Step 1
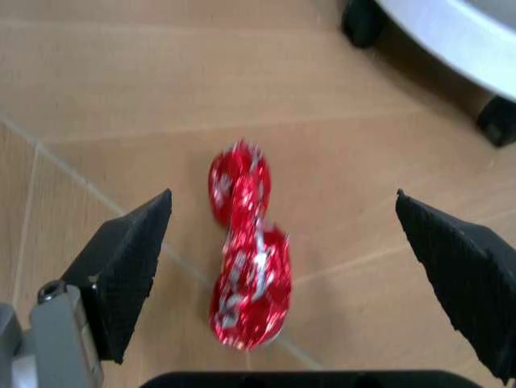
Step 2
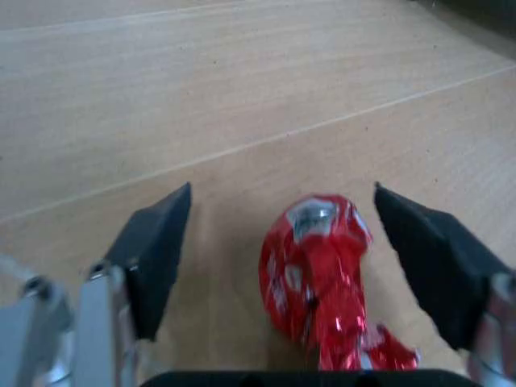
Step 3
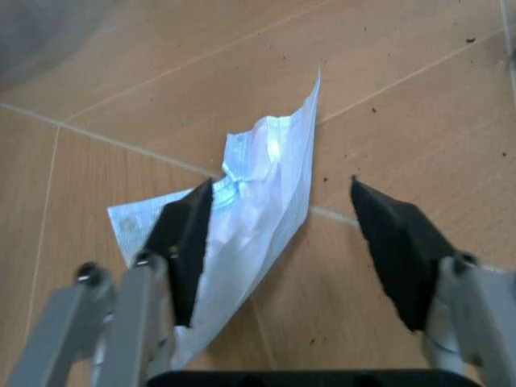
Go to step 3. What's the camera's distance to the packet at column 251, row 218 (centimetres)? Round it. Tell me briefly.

19 cm.

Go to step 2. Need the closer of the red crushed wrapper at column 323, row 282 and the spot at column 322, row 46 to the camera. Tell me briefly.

Closer: the red crushed wrapper at column 323, row 282

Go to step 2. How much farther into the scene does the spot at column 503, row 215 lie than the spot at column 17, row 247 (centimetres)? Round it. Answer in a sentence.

That's about 5 cm.

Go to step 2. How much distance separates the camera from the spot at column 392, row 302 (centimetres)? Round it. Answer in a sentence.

The camera is 15 cm from the spot at column 392, row 302.

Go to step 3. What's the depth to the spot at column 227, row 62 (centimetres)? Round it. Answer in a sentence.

I'd estimate 30 cm.

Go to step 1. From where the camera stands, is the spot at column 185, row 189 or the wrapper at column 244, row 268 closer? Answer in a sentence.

The wrapper at column 244, row 268 is the nearer one.

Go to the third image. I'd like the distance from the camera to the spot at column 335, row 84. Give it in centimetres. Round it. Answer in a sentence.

It's about 25 cm away.

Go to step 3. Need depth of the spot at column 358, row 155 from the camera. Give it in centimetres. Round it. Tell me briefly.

Looks like 20 cm.

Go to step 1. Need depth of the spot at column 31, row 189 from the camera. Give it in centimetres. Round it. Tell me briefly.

Around 21 cm.

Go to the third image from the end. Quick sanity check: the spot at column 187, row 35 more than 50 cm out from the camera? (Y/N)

N.

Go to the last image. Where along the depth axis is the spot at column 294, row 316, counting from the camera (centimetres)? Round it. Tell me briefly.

Maybe 16 cm.

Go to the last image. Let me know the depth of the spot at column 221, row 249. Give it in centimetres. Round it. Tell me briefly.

Estimated at 18 cm.

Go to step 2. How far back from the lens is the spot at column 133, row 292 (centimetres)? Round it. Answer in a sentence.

It's about 8 cm away.

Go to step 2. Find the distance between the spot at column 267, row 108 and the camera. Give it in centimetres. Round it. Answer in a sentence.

That's 21 cm.

